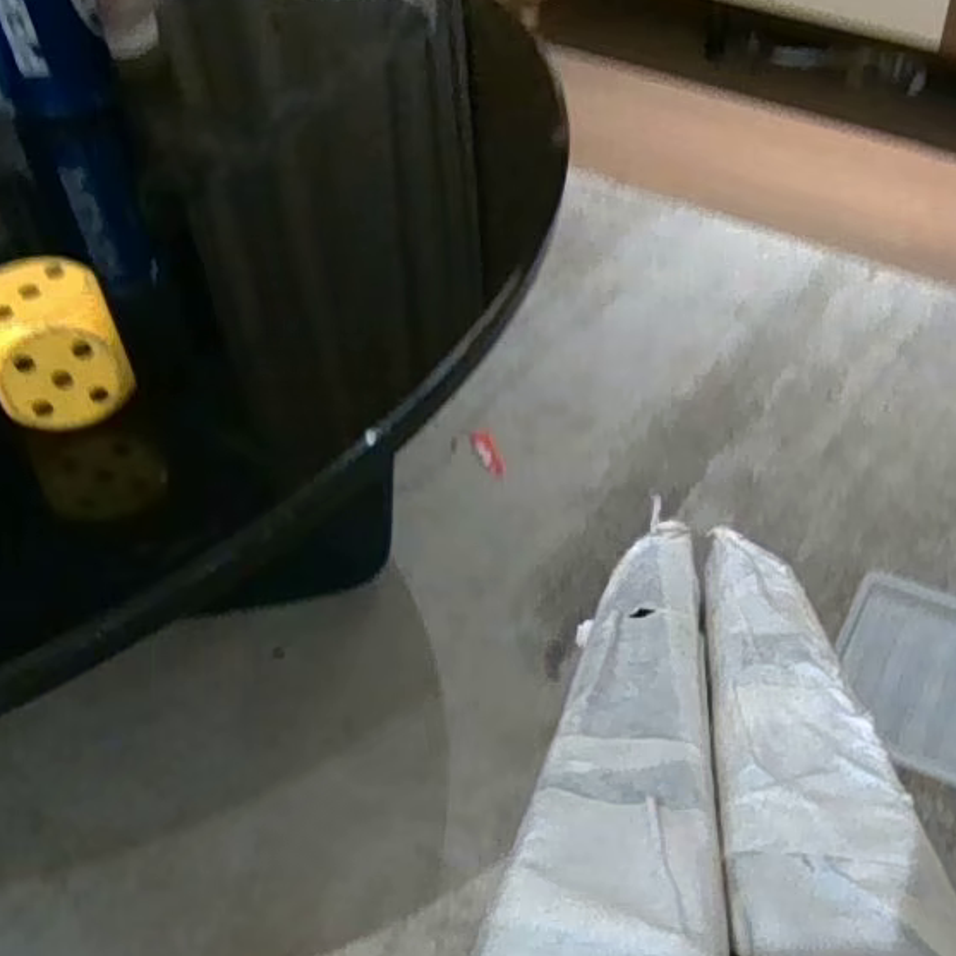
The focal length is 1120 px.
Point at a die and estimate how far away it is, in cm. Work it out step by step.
Position in the image: (35, 308)
Opposite edges: (15, 261), (79, 428)
Size in the image = √((79 - 15)² + (428 - 261)²) = 179 px
Actual size ≈ 6.8 cm
Depth = focal length · actual size / size in the image = 1120 · 6.8 / 179 = 42.5 cm
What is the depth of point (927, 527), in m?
1.03
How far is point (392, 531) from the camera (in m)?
0.96
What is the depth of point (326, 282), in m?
0.54
